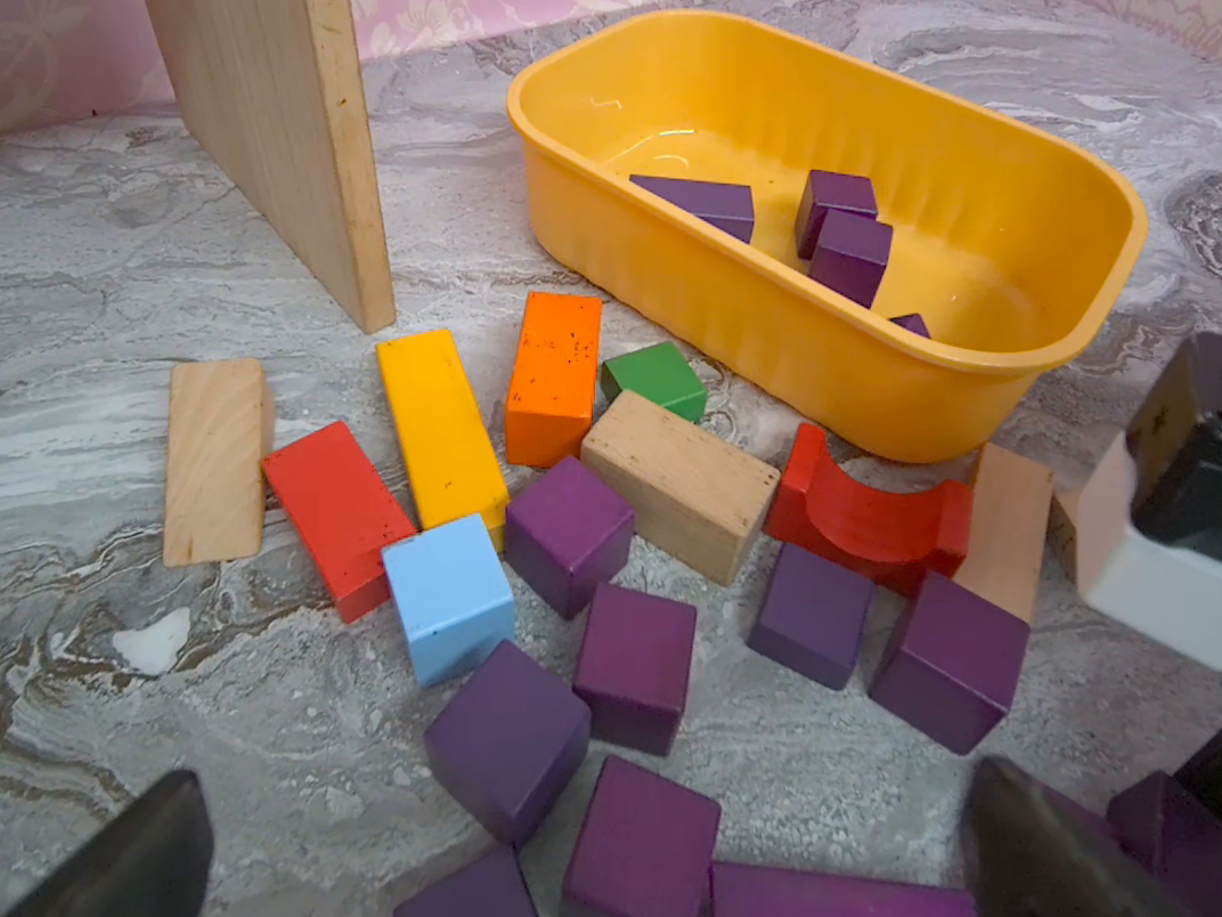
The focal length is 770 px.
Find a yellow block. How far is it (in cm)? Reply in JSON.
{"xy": [457, 481], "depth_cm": 25.4}
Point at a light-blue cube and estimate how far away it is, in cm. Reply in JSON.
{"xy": [442, 567], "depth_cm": 21.7}
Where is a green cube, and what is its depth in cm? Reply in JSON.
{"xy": [654, 372], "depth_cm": 29.5}
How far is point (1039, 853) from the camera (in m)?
0.080
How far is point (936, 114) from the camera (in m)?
0.352
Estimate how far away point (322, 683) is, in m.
0.223
